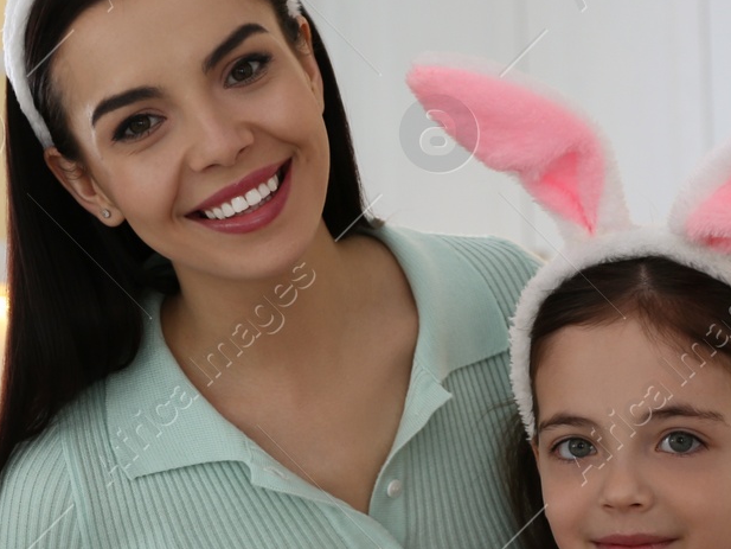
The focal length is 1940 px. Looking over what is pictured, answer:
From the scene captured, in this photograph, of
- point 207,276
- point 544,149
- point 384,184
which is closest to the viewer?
point 544,149

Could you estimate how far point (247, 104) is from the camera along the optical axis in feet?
5.18

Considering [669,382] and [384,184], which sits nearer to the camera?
[669,382]

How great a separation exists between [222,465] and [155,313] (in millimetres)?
182

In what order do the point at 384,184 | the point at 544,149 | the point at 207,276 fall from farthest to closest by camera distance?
the point at 384,184, the point at 207,276, the point at 544,149

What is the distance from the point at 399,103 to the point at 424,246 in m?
1.97

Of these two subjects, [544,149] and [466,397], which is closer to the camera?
[544,149]

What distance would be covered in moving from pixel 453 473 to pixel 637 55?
77.5 inches

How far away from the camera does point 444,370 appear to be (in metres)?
1.68

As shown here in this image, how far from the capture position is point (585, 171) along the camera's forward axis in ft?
4.75

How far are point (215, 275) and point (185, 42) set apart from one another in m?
0.19

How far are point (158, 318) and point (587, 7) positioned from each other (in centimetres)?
197

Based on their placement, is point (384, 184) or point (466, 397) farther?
point (384, 184)

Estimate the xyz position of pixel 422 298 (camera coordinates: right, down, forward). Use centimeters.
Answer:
(5, 2, 172)

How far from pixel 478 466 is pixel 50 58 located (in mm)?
501

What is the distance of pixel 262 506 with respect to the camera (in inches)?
63.8

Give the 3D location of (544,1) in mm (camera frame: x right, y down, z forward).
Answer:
(323, -494, 3604)

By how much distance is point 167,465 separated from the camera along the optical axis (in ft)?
5.34

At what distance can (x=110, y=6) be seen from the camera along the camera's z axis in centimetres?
159

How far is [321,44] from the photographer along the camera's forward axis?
1793 mm

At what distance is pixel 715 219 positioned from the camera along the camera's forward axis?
1417 millimetres

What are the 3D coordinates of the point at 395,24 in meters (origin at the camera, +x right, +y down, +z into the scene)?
(0.05, -0.47, 3.74)

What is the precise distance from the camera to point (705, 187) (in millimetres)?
1416
